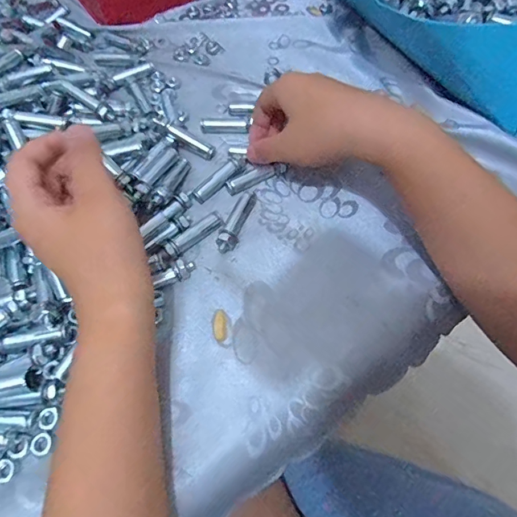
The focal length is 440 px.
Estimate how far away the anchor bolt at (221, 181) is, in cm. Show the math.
Endpoints: (194, 201), (243, 158)
Physical span ≈ 5.2 cm
Span in pixels = √((243 - 194)² + (201 - 158)²) = 65 px
Depth = focal length × physical span / span in pixels = 440 × 5.2 / 65 = 35.2 cm
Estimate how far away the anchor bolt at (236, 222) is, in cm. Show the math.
Endpoints: (249, 192), (221, 253)
Physical span ≈ 5.1 cm
Span in pixels = √((249 - 221)² + (253 - 192)²) = 67 px
Depth = focal length × physical span / span in pixels = 440 × 5.1 / 67 = 33.5 cm
